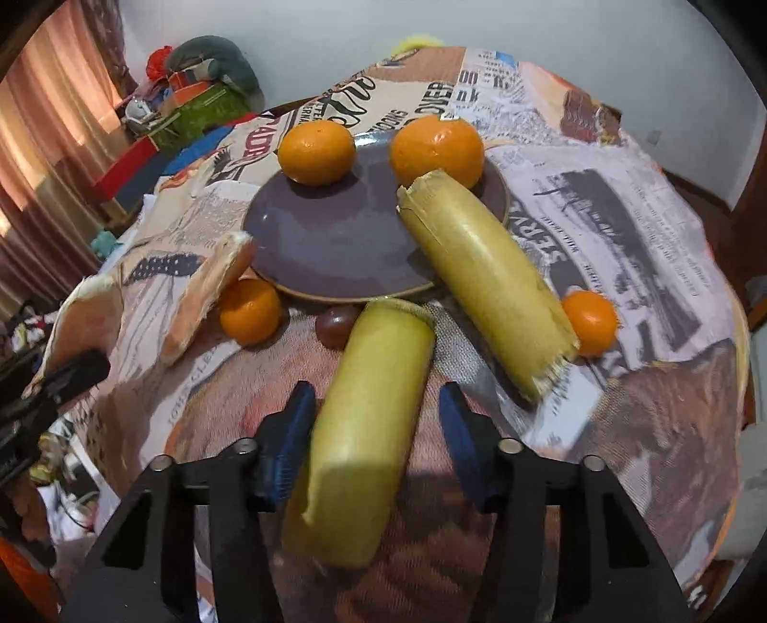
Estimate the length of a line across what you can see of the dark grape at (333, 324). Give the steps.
Physical span ≈ 2.3 cm
Opposite edges: (323, 346), (343, 304)
Apparent span = √((343 - 323)² + (346 - 304)²) = 47 px
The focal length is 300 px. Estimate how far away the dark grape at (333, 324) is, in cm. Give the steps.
Depth = focal length × physical span / apparent span = 300 × 2.3 / 47 = 14.7 cm
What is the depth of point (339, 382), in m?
0.11
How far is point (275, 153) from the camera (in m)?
0.27
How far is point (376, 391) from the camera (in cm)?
10.6
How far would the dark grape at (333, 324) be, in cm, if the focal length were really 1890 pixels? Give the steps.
Depth = focal length × physical span / apparent span = 1890 × 2.3 / 47 = 92.5 cm
